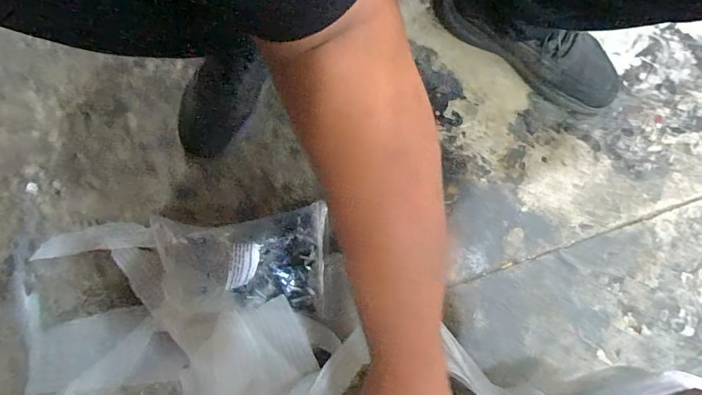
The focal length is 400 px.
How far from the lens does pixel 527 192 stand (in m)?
0.569

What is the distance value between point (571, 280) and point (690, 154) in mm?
265

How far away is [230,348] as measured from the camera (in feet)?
1.531

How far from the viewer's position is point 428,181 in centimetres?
25.8

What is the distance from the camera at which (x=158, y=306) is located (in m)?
0.517

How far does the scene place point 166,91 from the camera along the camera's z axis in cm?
61.7

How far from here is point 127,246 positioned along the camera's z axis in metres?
0.559

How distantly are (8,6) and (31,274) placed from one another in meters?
0.448

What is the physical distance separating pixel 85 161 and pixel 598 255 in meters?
0.749

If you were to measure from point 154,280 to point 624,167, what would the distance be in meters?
0.681

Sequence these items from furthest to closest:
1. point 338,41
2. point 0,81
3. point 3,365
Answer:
point 0,81, point 3,365, point 338,41

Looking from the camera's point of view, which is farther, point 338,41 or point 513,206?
point 513,206

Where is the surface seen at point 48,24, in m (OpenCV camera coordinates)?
(-0.216, -0.123, 0.282)

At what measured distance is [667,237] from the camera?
21.74 inches

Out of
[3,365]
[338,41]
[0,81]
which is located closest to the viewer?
[338,41]

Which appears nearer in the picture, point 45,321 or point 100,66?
point 45,321

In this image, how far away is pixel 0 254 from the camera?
568mm

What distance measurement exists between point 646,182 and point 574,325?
235 millimetres

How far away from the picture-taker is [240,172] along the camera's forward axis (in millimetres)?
583

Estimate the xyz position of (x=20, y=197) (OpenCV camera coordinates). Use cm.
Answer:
(-48.6, 0.0, 58.3)

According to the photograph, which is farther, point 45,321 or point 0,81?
point 0,81

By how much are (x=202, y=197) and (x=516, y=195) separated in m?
0.453

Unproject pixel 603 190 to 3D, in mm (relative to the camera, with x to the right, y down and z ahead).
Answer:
(362, -10, 568)
